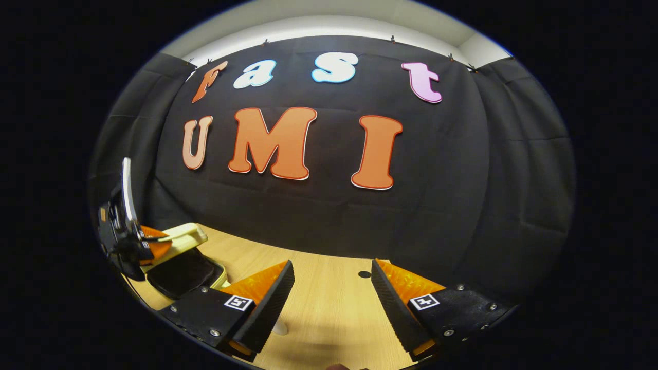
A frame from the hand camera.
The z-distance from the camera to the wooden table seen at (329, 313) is 33.7 centimetres.
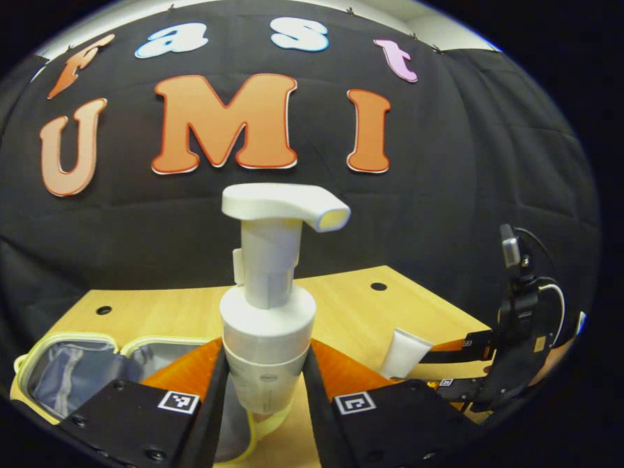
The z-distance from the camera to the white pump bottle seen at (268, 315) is 9.2 centimetres.
